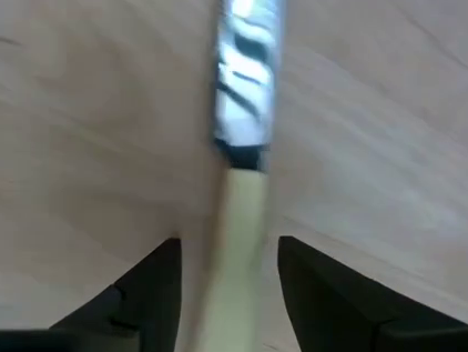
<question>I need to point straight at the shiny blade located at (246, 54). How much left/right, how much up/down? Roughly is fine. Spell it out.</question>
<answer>zero inches to the right, two inches up</answer>
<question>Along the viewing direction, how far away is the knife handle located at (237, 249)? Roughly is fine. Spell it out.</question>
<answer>four inches</answer>
